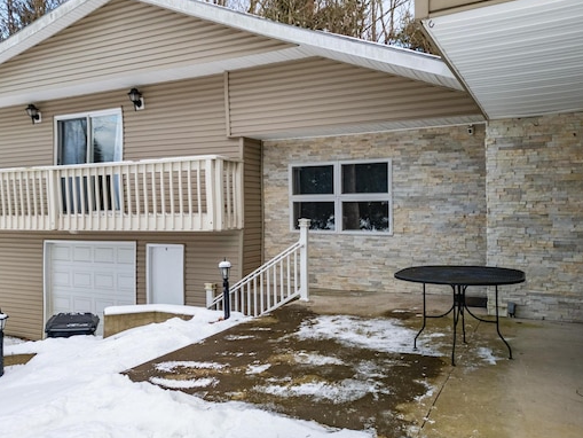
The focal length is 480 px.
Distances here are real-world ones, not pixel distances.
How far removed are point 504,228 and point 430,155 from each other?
1857mm

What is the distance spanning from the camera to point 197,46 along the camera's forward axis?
7.50 meters

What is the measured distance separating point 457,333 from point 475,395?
166 centimetres

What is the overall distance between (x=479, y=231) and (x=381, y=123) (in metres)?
2.08

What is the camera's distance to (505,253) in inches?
228

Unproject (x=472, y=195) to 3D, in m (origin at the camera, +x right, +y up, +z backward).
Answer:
(2.60, 0.34, -6.99)

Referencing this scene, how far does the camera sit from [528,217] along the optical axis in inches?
223

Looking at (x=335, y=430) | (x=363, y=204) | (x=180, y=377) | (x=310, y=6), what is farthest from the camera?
(x=310, y=6)

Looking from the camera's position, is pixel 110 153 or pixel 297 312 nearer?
pixel 297 312

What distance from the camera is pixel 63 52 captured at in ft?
28.0

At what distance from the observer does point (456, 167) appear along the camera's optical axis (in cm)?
707

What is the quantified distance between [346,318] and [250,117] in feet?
12.1

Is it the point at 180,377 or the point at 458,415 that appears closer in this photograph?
the point at 458,415

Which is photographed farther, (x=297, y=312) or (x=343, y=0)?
(x=343, y=0)

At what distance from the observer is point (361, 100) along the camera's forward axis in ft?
22.8

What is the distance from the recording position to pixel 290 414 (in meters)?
3.14

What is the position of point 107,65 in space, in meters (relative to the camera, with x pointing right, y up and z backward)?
(-3.24, 2.69, -8.15)

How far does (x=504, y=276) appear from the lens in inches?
162

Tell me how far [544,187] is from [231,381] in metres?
4.17

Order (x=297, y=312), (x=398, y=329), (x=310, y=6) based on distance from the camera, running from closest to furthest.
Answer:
(x=398, y=329) → (x=297, y=312) → (x=310, y=6)

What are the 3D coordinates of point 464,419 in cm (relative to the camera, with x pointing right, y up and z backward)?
(109, -127, -310)

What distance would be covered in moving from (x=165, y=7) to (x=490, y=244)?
603 cm

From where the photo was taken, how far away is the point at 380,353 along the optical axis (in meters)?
4.43
